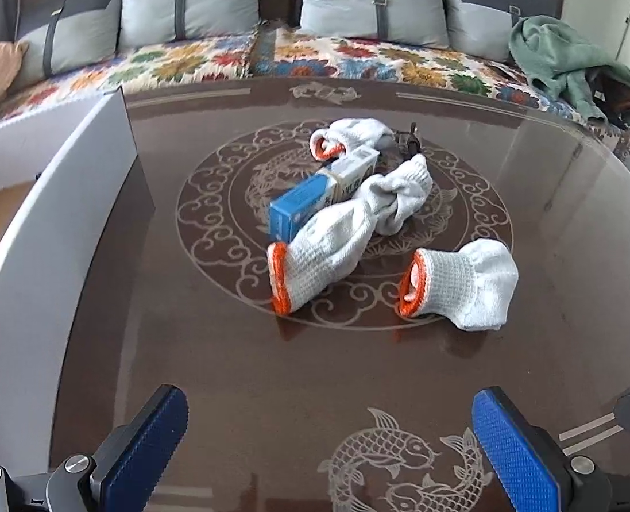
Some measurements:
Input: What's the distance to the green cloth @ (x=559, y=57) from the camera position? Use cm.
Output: 92.7 centimetres
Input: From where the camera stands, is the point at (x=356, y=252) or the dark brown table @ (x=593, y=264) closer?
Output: The point at (x=356, y=252)
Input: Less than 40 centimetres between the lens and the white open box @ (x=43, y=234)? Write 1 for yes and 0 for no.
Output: 1
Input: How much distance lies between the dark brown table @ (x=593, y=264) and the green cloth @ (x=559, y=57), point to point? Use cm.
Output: 111.8 centimetres
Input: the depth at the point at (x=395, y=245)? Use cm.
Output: 32.4 centimetres
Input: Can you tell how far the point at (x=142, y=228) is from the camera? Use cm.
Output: 32.6 centimetres
